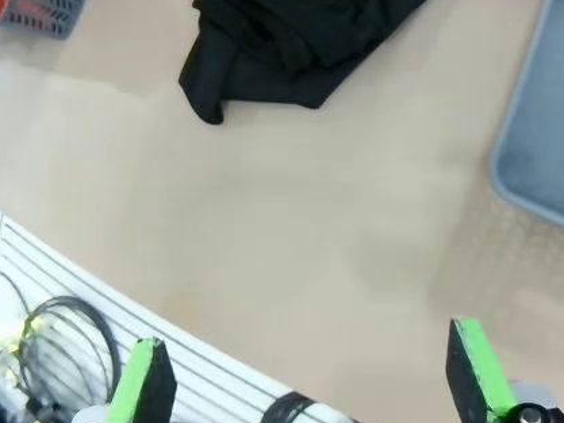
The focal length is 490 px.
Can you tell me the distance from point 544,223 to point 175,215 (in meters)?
0.372

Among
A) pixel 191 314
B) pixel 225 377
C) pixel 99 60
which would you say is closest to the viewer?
pixel 191 314

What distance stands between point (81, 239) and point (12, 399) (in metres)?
0.529

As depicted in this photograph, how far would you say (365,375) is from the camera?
459mm

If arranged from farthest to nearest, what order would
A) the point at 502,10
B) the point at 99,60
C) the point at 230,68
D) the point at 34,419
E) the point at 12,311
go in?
the point at 12,311 > the point at 34,419 > the point at 99,60 > the point at 230,68 > the point at 502,10

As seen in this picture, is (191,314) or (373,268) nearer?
(373,268)

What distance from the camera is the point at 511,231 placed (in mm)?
408

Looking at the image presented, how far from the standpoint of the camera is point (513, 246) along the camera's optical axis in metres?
0.408

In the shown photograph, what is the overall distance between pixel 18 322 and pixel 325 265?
62.8cm

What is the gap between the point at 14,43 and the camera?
629 millimetres

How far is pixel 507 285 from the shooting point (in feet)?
1.345

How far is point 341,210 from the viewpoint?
0.464m

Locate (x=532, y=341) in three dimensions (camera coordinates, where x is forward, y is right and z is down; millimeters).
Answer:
(403, 227, 120)

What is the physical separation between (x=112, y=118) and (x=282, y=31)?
9.50 inches

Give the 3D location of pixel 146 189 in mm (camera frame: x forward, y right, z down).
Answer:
(541, -152, -24)

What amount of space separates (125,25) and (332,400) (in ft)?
1.594

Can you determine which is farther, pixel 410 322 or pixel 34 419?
pixel 34 419

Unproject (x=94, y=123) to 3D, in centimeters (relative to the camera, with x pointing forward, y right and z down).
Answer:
(56.8, -23.0, -10.6)

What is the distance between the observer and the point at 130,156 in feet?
1.800

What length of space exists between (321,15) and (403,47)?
0.084 metres

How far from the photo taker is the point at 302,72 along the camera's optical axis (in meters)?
0.446

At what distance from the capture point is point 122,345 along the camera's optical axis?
0.743 m

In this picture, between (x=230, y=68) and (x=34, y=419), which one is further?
(x=34, y=419)
